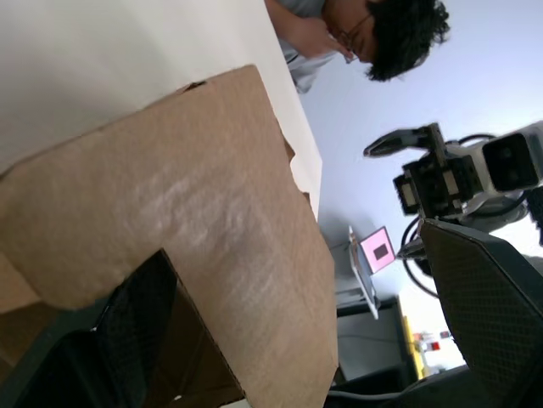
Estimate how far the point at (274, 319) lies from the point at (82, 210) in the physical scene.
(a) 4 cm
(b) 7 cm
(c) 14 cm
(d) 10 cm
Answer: (b)
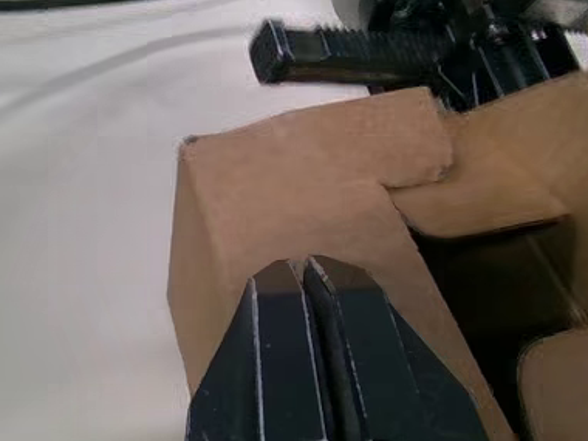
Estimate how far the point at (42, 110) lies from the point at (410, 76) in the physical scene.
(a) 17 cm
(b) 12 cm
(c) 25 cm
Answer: (b)
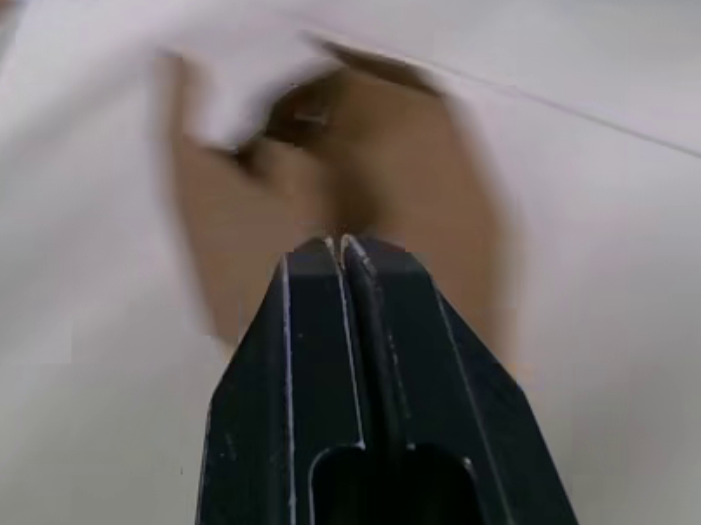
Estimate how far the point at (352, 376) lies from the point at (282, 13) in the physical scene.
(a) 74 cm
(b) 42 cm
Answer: (b)
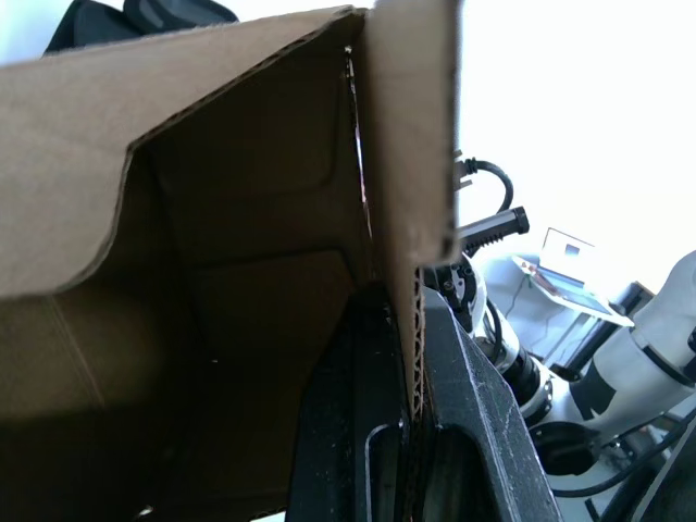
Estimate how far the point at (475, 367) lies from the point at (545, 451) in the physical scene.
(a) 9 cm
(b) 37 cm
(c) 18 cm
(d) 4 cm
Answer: (b)
